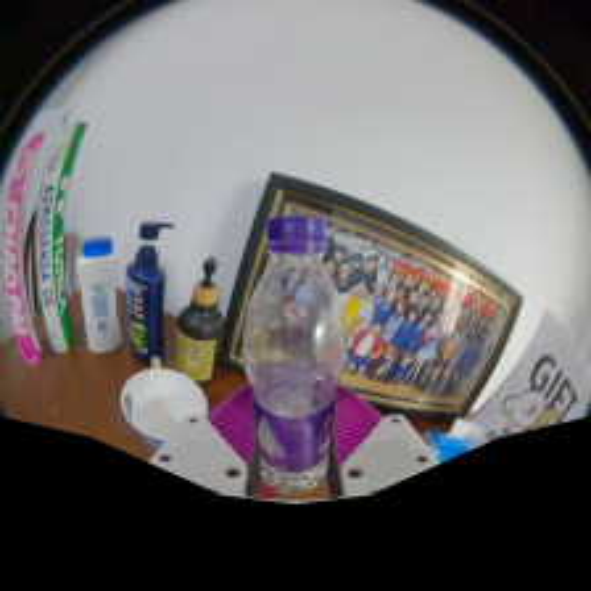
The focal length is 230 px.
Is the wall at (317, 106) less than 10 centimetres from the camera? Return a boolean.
False

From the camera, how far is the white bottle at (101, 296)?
About 26.2 centimetres.

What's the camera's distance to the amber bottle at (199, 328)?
About 29.2 centimetres.

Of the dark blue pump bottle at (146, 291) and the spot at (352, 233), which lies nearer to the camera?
The dark blue pump bottle at (146, 291).

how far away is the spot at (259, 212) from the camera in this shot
About 32.9 centimetres.

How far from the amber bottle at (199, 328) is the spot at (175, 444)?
About 23.8 centimetres.

